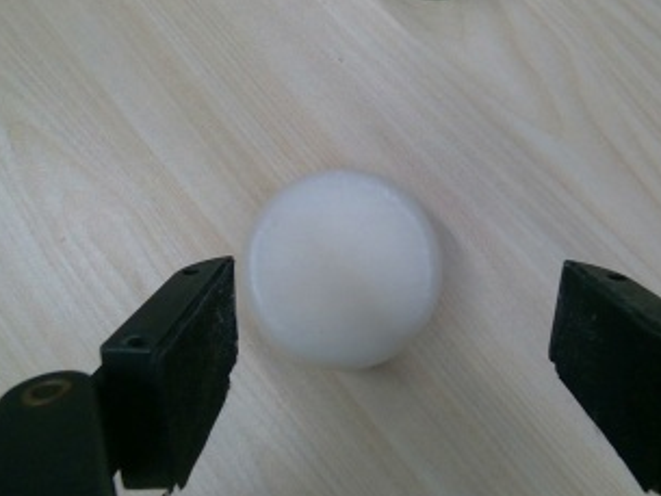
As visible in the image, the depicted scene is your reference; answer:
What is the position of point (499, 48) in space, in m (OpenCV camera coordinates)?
(0.070, -0.083, 0.193)

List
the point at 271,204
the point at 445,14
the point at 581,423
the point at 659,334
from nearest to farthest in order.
1. the point at 659,334
2. the point at 271,204
3. the point at 581,423
4. the point at 445,14

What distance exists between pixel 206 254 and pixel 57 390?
12.2cm

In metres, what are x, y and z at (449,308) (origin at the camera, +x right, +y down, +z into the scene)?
(0.046, 0.023, 0.180)

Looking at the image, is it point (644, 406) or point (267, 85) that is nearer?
point (644, 406)

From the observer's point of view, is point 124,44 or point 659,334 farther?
point 124,44

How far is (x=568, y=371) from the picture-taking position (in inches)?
3.57

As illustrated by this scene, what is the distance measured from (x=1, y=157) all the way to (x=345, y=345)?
0.518 ft

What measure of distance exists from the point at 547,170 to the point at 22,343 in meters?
0.215

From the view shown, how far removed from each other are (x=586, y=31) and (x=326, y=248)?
0.488 feet

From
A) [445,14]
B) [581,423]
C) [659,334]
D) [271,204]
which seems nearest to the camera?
[659,334]

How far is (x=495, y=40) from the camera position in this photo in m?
0.193

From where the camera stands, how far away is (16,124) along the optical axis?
19.3 centimetres

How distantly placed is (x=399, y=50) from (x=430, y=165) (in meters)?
0.050

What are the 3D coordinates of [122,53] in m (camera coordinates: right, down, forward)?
(-0.085, -0.080, 0.196)

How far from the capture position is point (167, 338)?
0.069m

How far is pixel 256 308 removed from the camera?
149mm

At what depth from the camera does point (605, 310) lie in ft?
0.261

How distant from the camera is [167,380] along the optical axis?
6.8 centimetres

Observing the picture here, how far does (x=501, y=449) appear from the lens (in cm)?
17.3

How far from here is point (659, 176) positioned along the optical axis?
18.5 centimetres

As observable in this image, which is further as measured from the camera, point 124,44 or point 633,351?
point 124,44
